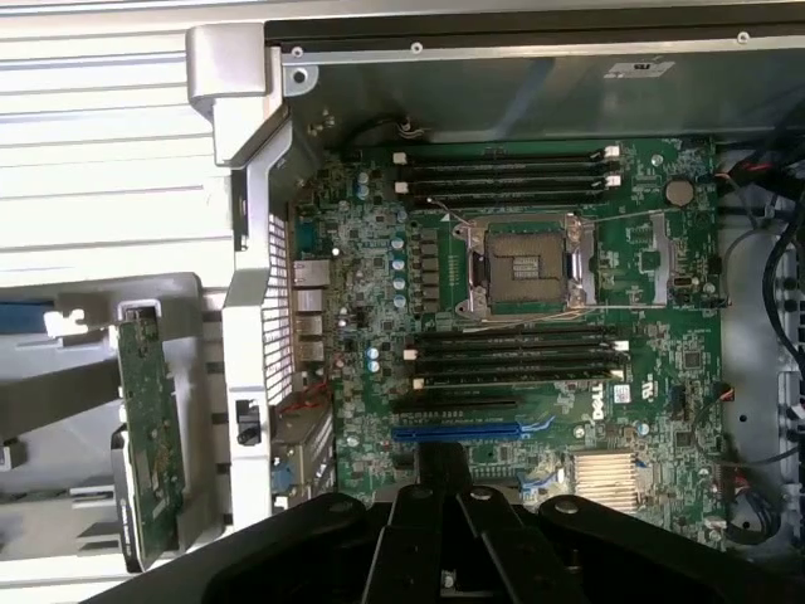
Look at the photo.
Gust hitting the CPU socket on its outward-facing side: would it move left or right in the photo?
left
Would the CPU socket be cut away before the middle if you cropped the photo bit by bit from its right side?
yes
